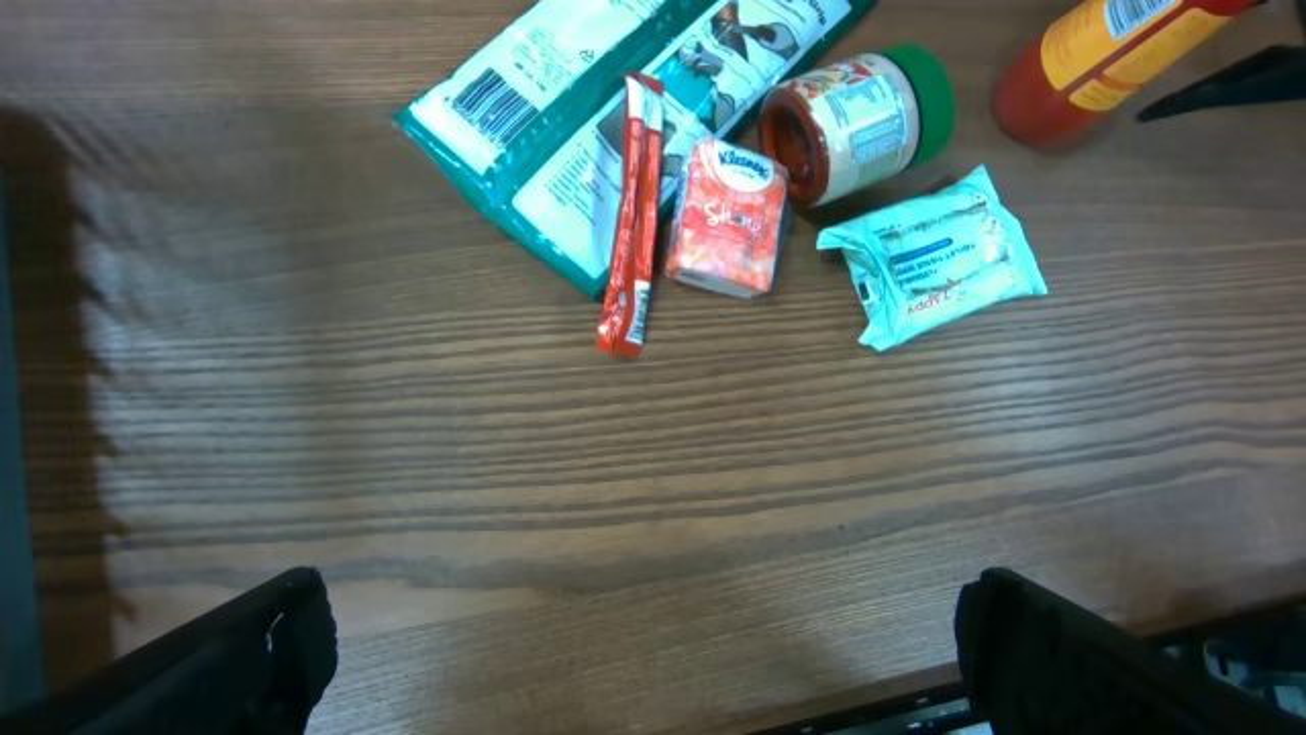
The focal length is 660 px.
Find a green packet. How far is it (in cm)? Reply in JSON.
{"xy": [515, 123], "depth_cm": 34.5}
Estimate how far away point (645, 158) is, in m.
0.346
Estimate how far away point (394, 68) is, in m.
0.356
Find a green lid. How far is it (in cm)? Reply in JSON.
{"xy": [919, 62], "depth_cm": 34.0}
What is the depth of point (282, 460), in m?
0.318
